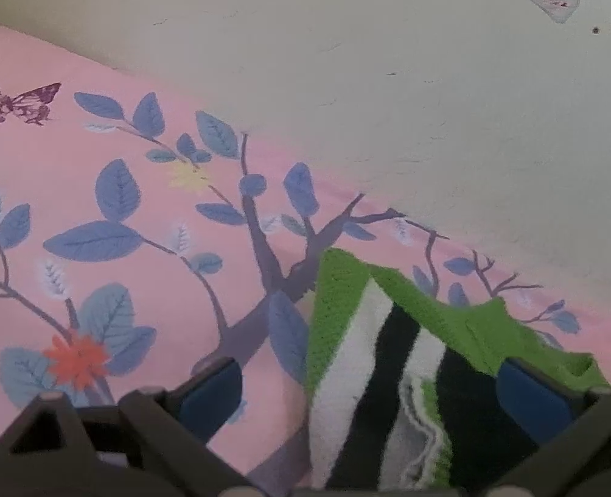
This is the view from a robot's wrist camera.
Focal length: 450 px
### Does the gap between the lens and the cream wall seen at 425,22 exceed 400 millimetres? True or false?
False.

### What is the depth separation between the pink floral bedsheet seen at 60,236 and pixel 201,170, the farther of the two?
89 millimetres.

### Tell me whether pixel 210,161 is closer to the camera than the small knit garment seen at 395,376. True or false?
False.

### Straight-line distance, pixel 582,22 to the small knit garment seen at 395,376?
252 millimetres.

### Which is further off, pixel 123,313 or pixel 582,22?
Pixel 582,22.

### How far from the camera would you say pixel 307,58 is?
284 millimetres.

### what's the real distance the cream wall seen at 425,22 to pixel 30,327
273 millimetres.

